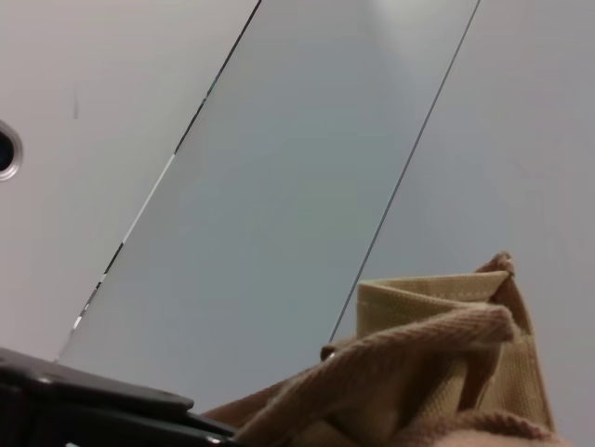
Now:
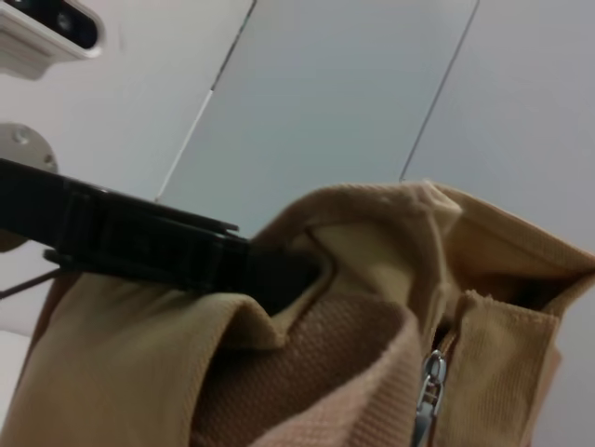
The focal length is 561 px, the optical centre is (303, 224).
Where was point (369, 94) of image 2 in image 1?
[333, 168]
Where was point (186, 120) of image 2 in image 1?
[142, 188]
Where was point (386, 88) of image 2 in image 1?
[350, 163]
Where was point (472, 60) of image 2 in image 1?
[437, 138]
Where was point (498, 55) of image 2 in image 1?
[463, 134]
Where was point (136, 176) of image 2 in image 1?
[85, 247]
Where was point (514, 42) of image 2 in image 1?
[478, 122]
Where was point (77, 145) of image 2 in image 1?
[22, 215]
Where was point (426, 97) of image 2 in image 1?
[391, 173]
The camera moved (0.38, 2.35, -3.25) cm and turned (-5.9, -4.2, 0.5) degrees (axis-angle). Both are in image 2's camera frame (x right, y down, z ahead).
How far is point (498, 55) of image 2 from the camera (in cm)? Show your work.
Same point in image 1: (463, 134)
Lens distortion: small
With the camera's turn undone = (463, 134) rotated by (5.9, 4.2, -0.5) degrees = (512, 69)
Parallax in x = 512 - 498 = 14 px
Pixels from centre = 512 - 303 = 209 px
Depth = (focal length · move right - pixels from centre · move ahead) / parallax = (561 · 0.38 - 209 · (-3.25)) / 14 = (213.18 - (-679.25)) / 14 = 892.43 / 14 = 63.7 cm
